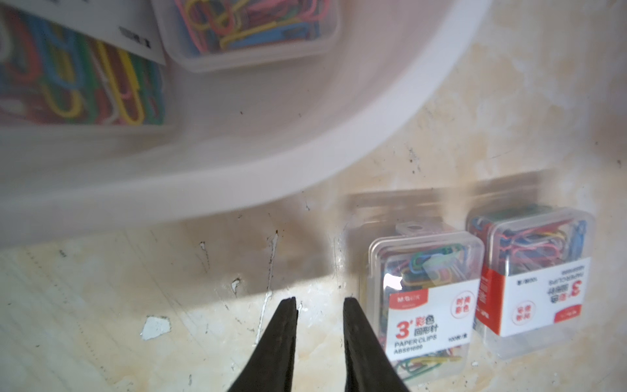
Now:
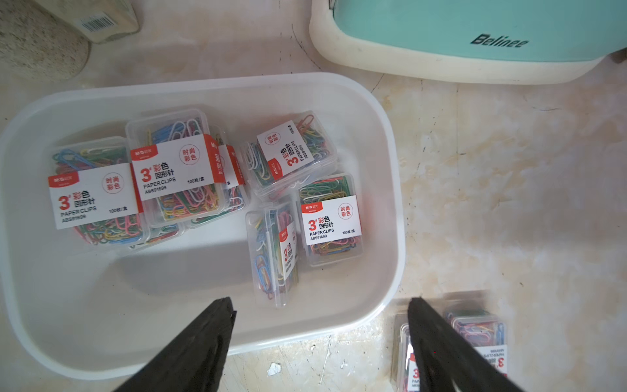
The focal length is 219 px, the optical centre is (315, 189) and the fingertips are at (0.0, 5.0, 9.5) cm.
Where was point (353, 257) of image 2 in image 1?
[303, 55]
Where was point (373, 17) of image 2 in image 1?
out of view
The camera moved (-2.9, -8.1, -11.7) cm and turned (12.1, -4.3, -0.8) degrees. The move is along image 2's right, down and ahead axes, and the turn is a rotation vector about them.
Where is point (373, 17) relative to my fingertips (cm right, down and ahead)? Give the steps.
Same point in image 1: out of view, so can't triangulate
Depth by eye: about 15.1 cm
Right of the camera: about 4.0 cm
Down from the camera: about -11.1 cm
From the fingertips = (right, down, depth) - fingertips = (4.0, -11.1, 15.1) - (0.0, 5.0, 9.5) = (4.0, -16.1, 5.6) cm
Between the fingers? no
